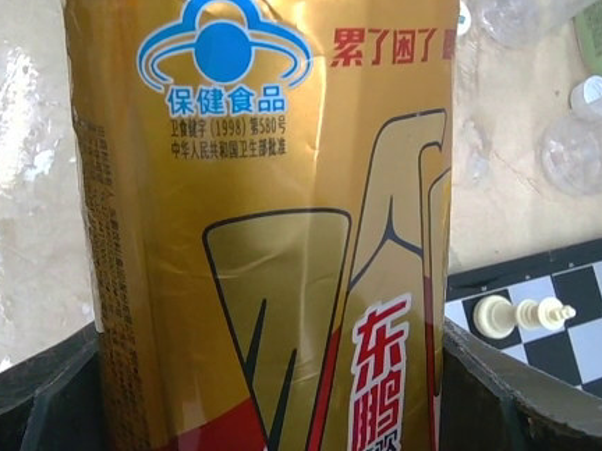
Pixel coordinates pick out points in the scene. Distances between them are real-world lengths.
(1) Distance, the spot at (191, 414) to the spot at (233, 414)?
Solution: I'd say 0.6cm.
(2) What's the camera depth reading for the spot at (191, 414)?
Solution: That's 7.9cm.
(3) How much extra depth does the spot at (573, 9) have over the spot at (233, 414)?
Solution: I'd say 34.1cm.
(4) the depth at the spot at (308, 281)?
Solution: Roughly 7.5cm from the viewpoint.
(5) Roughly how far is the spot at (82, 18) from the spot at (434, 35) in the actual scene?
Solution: 4.8cm
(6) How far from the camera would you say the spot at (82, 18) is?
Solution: It's roughly 6.7cm from the lens.
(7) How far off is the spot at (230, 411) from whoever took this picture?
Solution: 7.8cm or so.
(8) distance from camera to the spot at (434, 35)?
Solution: Roughly 8.0cm.
